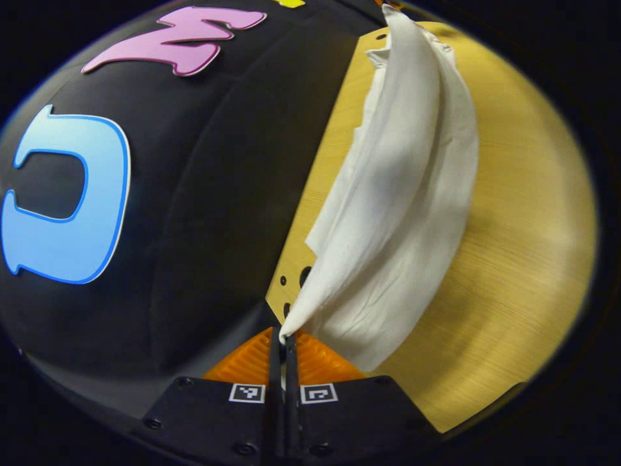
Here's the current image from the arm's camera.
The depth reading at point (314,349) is 4.0 inches.
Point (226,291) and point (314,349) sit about 12.4 inches from each other.
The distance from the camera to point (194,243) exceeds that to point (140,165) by 3.8 inches.
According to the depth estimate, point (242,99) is 10.0 inches from the camera.
